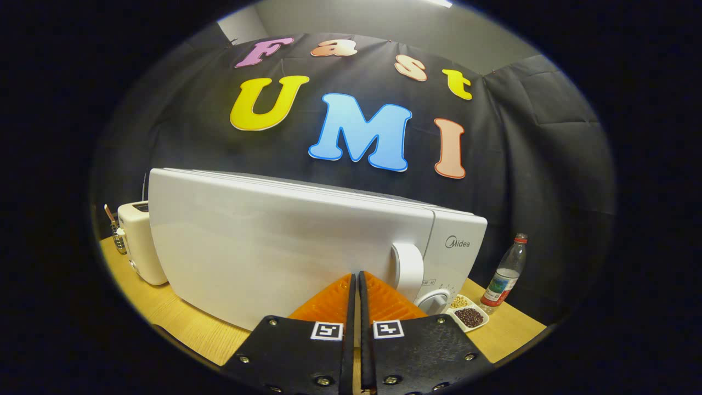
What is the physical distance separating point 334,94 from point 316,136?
0.216 metres

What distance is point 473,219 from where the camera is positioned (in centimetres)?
14.0

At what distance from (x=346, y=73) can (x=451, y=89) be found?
1.761 ft

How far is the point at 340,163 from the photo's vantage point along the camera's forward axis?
1.810 ft

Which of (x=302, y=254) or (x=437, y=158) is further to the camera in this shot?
(x=437, y=158)

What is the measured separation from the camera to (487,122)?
640 mm

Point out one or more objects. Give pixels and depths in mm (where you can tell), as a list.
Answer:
- microwave door [274, 252]: 121 mm
- round dial [435, 300]: 140 mm
- wooden table [164, 306]

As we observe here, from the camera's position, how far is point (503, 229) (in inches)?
24.45

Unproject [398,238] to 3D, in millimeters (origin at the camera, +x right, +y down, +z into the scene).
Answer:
(32, 30, 132)

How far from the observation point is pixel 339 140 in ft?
1.795

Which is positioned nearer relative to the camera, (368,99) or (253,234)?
(253,234)

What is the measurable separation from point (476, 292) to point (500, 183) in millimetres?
590

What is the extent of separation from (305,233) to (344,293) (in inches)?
2.15

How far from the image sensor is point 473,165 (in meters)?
0.633

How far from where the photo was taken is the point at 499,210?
0.624 metres

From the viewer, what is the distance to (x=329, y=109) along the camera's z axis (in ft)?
1.765

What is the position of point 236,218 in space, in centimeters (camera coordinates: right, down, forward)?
(-9.2, 1.2, 11.5)

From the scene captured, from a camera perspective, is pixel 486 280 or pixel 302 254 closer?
pixel 302 254
